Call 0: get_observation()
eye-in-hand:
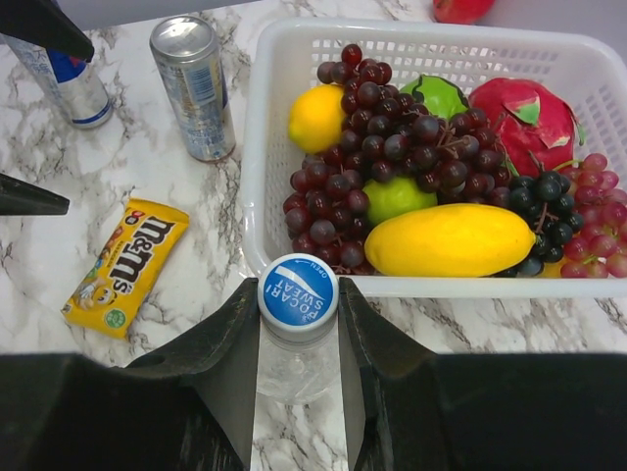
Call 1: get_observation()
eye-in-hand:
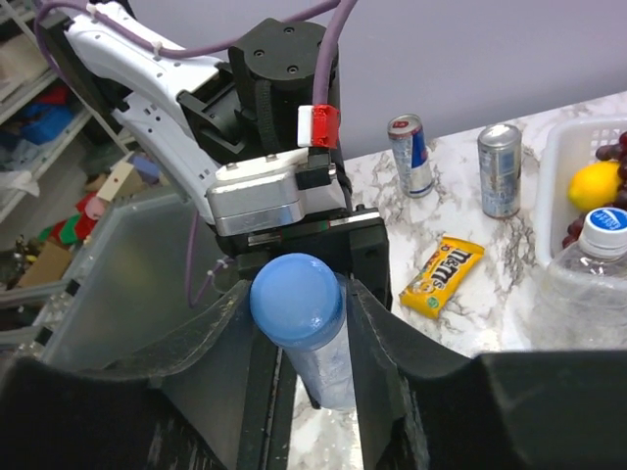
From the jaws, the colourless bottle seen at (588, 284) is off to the right as seen in the photo.
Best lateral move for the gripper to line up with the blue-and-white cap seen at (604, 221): right.
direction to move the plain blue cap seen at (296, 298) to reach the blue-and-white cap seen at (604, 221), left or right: right
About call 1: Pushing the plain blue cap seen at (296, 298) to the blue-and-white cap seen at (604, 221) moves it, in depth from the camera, farther
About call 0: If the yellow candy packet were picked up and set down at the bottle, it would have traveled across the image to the right.
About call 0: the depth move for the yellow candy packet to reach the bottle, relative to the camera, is closer
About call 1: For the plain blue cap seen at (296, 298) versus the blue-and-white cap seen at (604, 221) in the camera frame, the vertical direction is down.
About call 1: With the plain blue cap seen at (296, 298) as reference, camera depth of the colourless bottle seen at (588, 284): farther.
